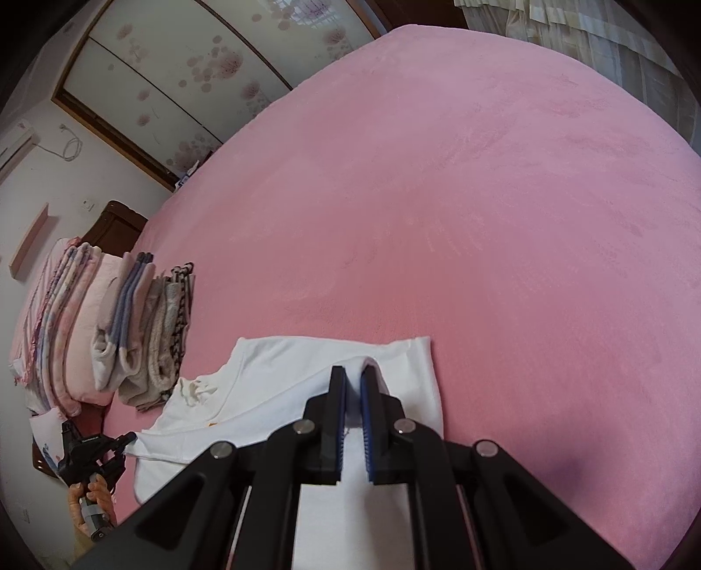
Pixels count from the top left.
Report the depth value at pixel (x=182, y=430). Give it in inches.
Looks like 11.5 in.
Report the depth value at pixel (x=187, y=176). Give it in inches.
Looks like 59.0 in.
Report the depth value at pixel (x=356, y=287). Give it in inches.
Looks like 9.2 in.
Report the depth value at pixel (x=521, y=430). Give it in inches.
Looks like 4.8 in.
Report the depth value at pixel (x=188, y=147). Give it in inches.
Looks like 63.6 in.
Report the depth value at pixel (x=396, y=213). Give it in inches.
Looks like 9.5 in.
